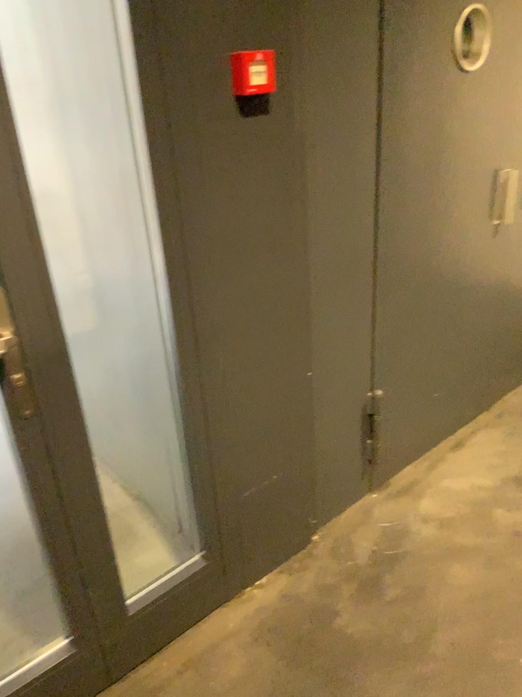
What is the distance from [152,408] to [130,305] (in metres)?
0.35

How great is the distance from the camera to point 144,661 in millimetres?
1631

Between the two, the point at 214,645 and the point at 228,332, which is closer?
the point at 228,332

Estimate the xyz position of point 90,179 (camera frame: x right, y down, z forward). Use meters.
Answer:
(-0.49, -0.47, 1.67)

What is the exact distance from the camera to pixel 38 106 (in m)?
1.78

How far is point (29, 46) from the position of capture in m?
1.72

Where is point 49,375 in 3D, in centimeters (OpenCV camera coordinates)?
(-44, 7, 121)

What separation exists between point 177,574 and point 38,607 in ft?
1.71

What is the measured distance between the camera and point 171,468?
1.83 m

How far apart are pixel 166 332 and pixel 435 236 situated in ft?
3.80

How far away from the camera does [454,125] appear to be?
78.1 inches

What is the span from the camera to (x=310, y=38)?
144 cm

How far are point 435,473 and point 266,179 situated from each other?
4.78 feet

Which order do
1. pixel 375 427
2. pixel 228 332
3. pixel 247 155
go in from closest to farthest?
pixel 247 155
pixel 228 332
pixel 375 427

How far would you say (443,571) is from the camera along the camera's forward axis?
1.87 metres

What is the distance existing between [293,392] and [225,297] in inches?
17.9

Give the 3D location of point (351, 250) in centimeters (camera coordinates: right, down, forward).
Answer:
(28, -28, 180)

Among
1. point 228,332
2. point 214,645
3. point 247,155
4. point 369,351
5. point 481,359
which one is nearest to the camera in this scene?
point 247,155

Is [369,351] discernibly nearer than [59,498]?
No

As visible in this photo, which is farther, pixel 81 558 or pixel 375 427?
pixel 375 427

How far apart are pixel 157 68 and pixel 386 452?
164cm

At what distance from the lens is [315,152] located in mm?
1569

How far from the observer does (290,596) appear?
1.82 m
